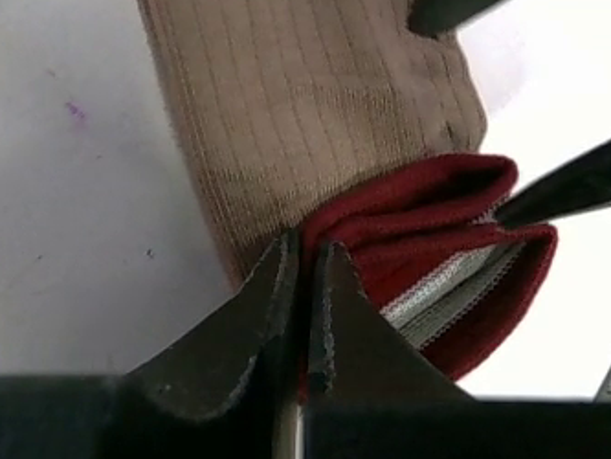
the spot at pixel [252, 210] camera range: 147 mm.
the spot at pixel [177, 259] observed depth: 143 mm.
range to the spot at pixel [35, 366]: 129 mm.
depth at the spot at pixel [375, 452]: 32 mm.
the spot at pixel [450, 245] depth estimate: 157 mm.
the spot at pixel [252, 210] → the spot at pixel [206, 118] length: 21 mm.
the spot at pixel [463, 357] distance from lens: 161 mm.
